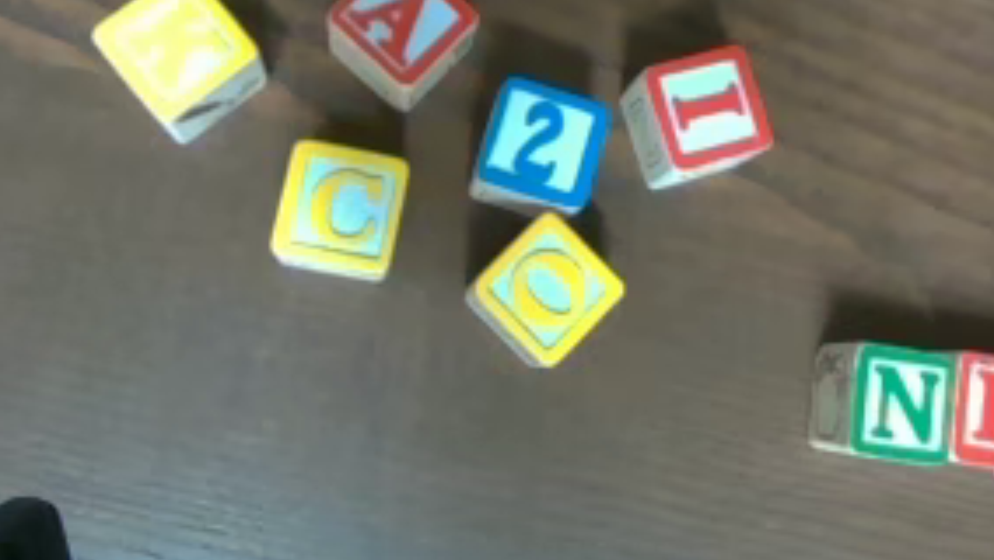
Measure the width of the plain yellow cube at pixel <337, 218> from the image. (Unit: metres) Just the number.
0.030
Find the depth of the plain yellow cube at pixel <337, 218>. (Unit: metres) Just the number.
0.287
